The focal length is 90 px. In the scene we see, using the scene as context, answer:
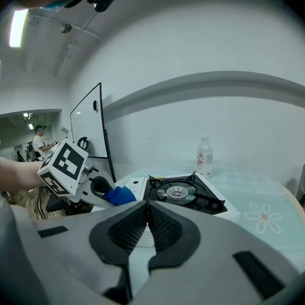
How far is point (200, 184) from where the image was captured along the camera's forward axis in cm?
28.7

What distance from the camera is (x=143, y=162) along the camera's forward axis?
3.613ft

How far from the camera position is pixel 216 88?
0.603m

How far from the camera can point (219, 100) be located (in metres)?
0.618

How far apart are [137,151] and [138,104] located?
0.574 meters

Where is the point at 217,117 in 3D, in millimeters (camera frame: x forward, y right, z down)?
(663, 562, -304)

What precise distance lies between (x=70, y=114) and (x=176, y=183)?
2.153m

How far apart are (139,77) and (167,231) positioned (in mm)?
1064

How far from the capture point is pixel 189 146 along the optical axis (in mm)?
831

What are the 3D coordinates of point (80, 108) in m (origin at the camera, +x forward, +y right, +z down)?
(1.069, -1.086, -0.677)

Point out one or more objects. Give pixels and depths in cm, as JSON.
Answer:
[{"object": "stove", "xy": [181, 193], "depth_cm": 25.8}, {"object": "cloth", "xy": [116, 195], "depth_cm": 19.5}]

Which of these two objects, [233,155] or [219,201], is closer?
[219,201]

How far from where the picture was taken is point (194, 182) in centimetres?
30.2

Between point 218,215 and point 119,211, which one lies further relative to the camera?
point 218,215

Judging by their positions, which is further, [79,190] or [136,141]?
[136,141]

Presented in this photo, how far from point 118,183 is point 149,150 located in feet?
1.917

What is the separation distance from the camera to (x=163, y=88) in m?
0.784

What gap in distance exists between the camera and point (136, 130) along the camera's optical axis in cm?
105.9
